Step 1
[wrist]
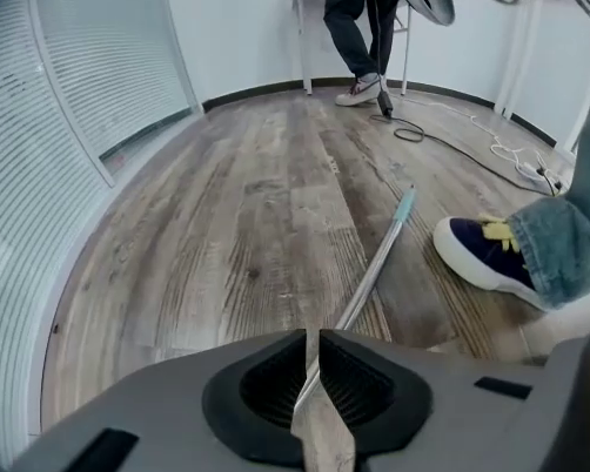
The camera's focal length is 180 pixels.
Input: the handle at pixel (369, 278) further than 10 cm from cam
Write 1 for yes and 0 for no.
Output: 1
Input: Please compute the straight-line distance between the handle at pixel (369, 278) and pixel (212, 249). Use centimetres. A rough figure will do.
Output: ~25 cm
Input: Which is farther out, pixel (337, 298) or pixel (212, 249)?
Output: Pixel (212, 249)
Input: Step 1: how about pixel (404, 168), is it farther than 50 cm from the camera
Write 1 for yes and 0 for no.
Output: 0
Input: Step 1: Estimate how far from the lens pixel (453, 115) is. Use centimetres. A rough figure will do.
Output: ~68 cm
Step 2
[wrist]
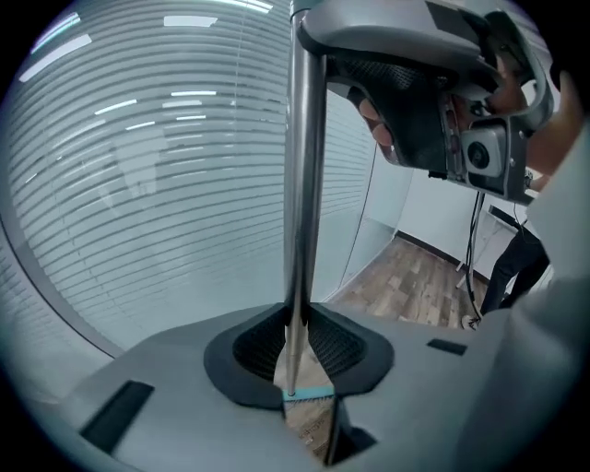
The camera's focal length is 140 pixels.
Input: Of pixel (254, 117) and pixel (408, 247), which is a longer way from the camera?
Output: Pixel (408, 247)
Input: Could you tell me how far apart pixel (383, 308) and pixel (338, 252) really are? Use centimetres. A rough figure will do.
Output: ~60 cm
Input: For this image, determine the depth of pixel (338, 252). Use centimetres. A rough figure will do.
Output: ~69 cm
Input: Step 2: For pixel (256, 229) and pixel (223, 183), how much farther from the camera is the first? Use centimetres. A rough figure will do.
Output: ~10 cm
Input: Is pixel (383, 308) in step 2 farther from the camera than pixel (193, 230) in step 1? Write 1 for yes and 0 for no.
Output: 1
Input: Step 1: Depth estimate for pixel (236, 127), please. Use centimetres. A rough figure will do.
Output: ~76 cm
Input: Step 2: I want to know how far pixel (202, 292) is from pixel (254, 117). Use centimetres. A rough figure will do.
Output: ~43 cm
